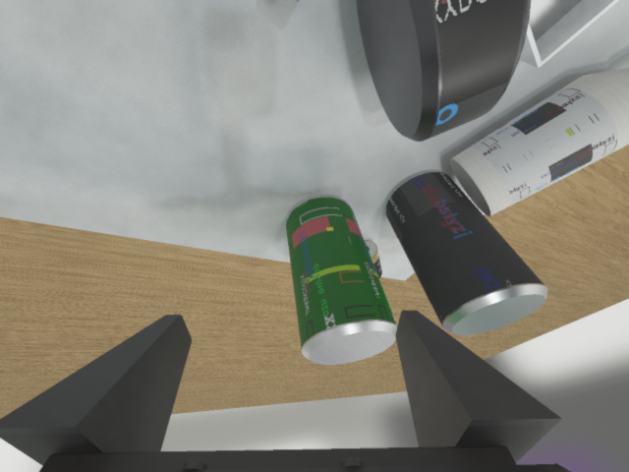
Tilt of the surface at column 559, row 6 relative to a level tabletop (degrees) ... 0 deg
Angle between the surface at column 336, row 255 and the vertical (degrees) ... 0 deg
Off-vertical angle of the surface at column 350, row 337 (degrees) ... 88 deg
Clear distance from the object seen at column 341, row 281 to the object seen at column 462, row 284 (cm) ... 3.1 cm
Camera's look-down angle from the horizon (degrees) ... 41 deg
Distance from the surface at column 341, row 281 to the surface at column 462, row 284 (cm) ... 7.5 cm
